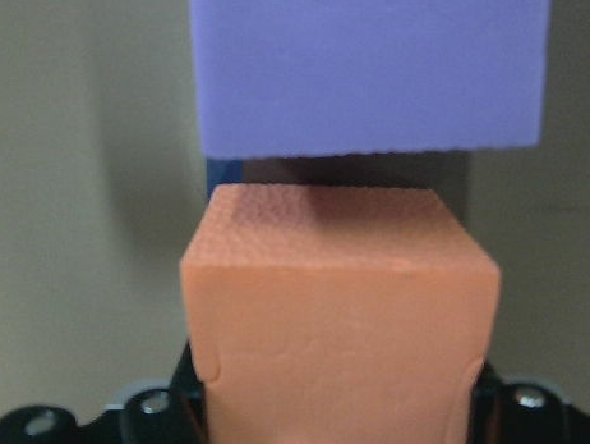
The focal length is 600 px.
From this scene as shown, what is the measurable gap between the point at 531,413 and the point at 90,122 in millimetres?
128

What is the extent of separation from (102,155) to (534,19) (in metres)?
0.116

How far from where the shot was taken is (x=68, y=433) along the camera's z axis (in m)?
0.100

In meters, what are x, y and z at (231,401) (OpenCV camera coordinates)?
(-0.012, 0.035, 0.118)

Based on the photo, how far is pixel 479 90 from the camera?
9.8cm

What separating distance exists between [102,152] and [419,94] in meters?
0.099

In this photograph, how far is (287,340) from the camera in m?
0.114

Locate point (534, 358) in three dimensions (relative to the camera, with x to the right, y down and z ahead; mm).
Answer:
(70, 40, 179)

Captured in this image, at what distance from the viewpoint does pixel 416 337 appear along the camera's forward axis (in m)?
0.113

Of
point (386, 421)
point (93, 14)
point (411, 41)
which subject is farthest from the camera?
point (93, 14)

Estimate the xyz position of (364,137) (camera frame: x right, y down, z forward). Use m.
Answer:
(0.012, -0.014, 0.100)

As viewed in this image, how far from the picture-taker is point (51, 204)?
0.169 m

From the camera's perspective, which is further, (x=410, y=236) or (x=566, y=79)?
(x=566, y=79)

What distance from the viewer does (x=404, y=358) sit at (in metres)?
0.115

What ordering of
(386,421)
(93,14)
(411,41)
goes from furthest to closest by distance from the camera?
(93,14)
(386,421)
(411,41)

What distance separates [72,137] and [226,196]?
0.166 feet

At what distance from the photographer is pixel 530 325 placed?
0.577ft

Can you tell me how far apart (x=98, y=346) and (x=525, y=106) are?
5.46 inches

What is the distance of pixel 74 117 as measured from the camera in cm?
16.2

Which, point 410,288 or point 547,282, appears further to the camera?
point 547,282

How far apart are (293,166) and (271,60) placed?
0.224 ft

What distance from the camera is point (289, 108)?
0.325 ft

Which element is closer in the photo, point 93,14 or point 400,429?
point 400,429
